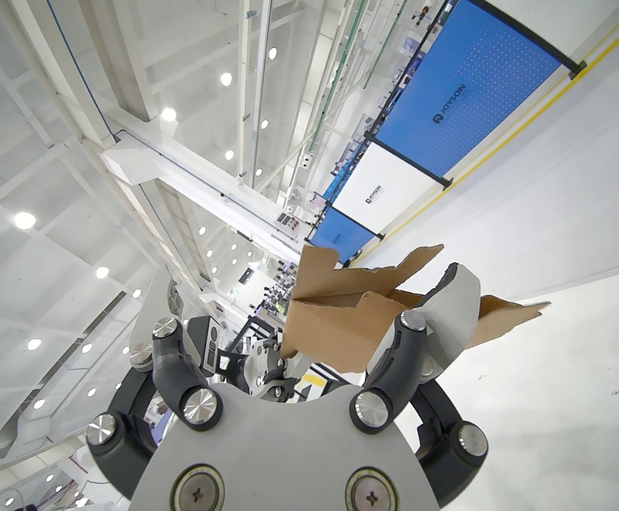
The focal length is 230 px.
- Need the closer of the spot at (441, 50) and the spot at (284, 243) to the camera.
- The spot at (441, 50).
- For this image, determine the depth of the spot at (344, 203). Report lengths in metres. Round it.
- 3.9 m.
- Quick one: the spot at (538, 321) nearer the lens than the spot at (161, 376)? Write 1 for yes and 0 for no.
- 0
- Compared with the spot at (110, 282), is the spot at (501, 124) closer to the camera? Write 1 for yes and 0 for no.
- 1
